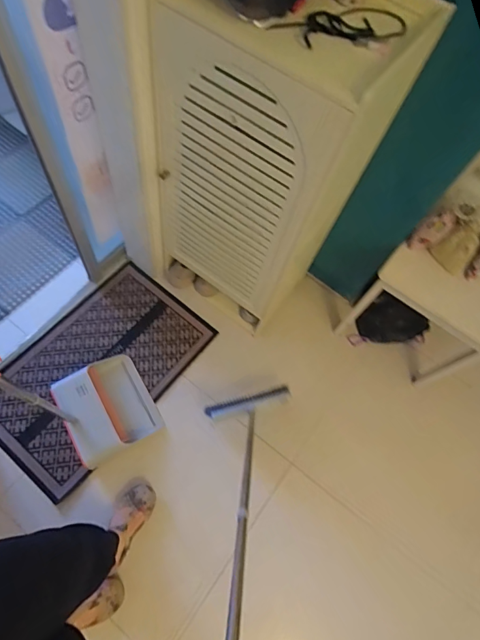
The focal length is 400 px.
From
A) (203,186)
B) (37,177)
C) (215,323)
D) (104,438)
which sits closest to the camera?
(203,186)

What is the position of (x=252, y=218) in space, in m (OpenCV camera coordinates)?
(0.030, -0.239, 0.926)

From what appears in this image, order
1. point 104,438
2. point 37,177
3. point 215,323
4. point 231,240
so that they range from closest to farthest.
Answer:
point 231,240
point 104,438
point 215,323
point 37,177

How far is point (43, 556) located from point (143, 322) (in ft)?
3.030

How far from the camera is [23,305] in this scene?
1.422m

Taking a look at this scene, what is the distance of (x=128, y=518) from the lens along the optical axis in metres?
1.107

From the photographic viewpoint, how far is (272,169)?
75.8 cm

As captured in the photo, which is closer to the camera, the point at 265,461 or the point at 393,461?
the point at 265,461

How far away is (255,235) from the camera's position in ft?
3.229

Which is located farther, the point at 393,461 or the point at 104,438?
the point at 393,461

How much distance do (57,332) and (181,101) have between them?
36.98 inches

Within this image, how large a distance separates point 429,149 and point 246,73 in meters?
0.813

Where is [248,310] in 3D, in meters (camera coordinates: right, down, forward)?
(0.028, -0.031, 1.315)

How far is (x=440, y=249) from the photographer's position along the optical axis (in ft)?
3.527

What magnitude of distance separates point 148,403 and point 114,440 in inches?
6.45

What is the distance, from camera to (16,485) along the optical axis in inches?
46.88

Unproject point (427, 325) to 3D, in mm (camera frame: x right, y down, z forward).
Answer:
(650, 16, 1421)

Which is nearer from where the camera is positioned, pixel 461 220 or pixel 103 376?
pixel 461 220

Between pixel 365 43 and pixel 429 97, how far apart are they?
2.043 ft

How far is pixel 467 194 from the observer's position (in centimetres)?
112.7

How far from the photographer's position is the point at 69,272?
1481 millimetres

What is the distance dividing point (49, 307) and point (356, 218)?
1.145 meters

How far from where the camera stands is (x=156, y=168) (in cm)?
98.7
